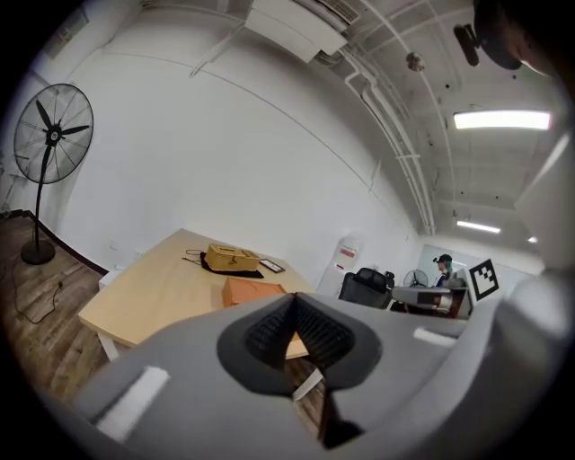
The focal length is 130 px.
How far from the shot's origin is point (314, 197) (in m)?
1.414

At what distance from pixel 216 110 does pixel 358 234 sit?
2.237 m

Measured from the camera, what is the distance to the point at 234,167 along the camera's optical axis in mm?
1016

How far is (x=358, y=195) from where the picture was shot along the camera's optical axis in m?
1.744

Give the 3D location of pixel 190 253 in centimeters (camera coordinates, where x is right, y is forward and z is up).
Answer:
(-53.5, 63.5, -13.8)

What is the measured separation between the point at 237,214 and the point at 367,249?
206.7 cm

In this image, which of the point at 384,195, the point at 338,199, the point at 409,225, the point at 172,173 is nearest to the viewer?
the point at 172,173

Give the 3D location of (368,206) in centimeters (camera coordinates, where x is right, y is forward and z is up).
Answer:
(122.6, 189.4, 34.4)

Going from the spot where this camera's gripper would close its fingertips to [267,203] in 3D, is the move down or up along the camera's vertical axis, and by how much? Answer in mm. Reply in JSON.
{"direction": "up", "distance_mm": 280}

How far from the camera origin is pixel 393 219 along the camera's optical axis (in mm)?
2406

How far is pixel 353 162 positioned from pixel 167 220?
2.134 m

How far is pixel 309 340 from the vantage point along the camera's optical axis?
84 mm

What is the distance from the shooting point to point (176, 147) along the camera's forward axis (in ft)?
2.547

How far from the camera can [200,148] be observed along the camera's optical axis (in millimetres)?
865

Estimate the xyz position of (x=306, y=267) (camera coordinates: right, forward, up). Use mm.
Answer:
(206, 1541, -456)

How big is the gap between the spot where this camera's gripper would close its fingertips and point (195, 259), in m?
0.710

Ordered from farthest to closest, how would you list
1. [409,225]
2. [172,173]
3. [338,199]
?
1. [409,225]
2. [338,199]
3. [172,173]

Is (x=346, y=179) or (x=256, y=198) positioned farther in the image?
(x=346, y=179)

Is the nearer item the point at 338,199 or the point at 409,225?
the point at 338,199

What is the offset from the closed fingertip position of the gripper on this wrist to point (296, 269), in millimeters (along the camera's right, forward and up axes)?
(69, 1371, -415)

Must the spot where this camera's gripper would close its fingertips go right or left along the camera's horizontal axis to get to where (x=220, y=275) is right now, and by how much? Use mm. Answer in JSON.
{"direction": "left", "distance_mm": 335}

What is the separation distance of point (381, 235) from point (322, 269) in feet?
4.757

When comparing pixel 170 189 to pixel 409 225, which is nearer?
pixel 170 189

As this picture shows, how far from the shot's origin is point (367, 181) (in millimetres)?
1795

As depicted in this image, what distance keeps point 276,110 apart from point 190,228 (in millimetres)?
1334

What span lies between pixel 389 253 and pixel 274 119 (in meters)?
3.206

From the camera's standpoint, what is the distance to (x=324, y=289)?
162.0 cm
